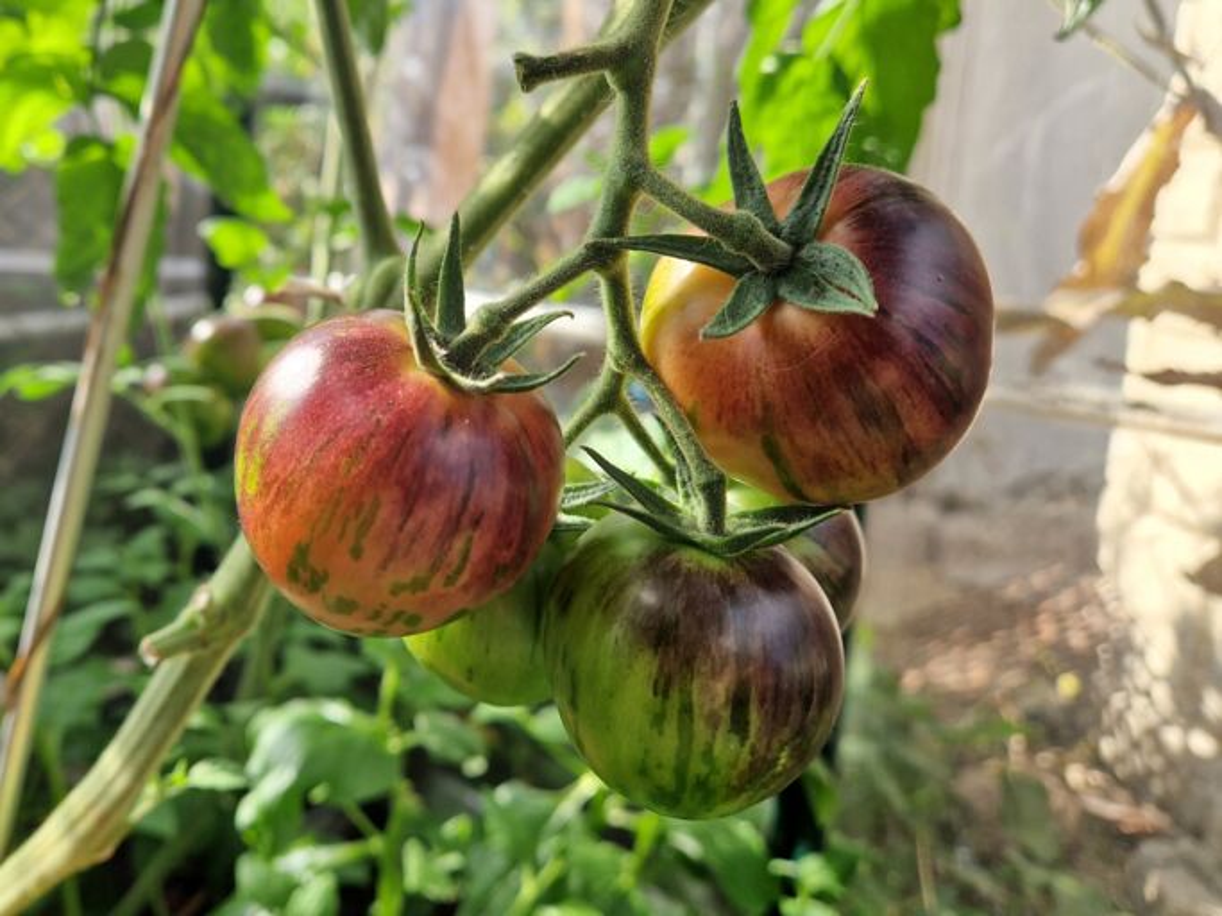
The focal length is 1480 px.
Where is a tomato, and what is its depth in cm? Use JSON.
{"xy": [838, 364], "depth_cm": 22.8}
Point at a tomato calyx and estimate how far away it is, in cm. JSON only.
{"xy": [800, 226], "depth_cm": 22.7}
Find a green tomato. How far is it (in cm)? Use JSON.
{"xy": [689, 670], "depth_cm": 24.9}
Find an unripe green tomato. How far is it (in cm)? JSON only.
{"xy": [498, 641], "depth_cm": 28.6}
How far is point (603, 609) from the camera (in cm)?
25.5
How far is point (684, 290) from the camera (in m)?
0.244
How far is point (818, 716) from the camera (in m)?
0.254
